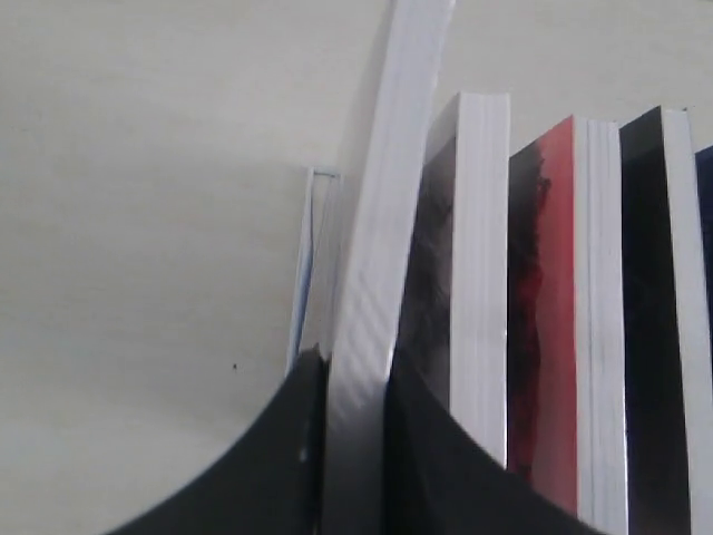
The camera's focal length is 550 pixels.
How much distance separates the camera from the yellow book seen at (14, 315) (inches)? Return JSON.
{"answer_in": null}
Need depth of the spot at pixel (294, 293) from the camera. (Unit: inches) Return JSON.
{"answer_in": 14.6}
